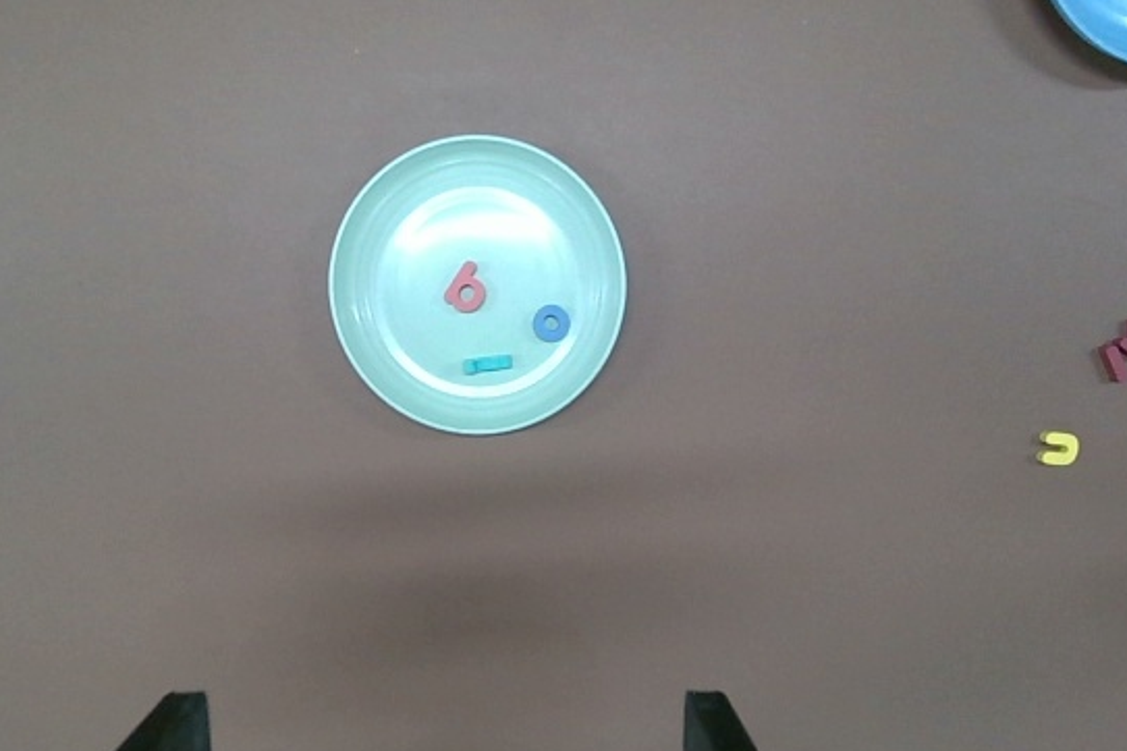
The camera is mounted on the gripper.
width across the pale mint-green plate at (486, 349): 19.6cm
